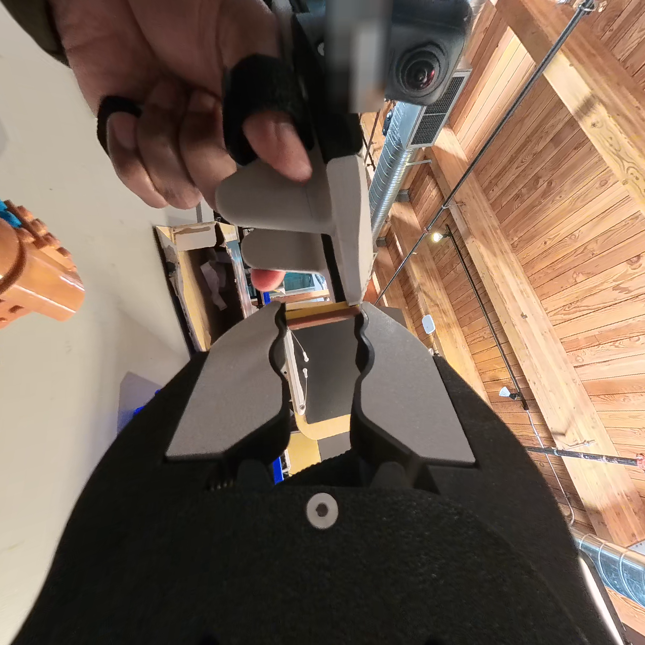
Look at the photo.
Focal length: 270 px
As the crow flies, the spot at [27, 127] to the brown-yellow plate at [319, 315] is 25.0cm.
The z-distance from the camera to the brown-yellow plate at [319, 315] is 11.9cm.
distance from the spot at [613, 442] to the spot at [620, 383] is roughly 53.4cm
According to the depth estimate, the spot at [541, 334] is 247.3cm from the camera.
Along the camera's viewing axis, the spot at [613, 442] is 220.9cm out.
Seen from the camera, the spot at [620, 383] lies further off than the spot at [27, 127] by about 189.3cm.
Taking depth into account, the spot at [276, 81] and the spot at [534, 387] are 305.8cm apart.
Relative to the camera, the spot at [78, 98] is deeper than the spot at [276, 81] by 15.5cm.
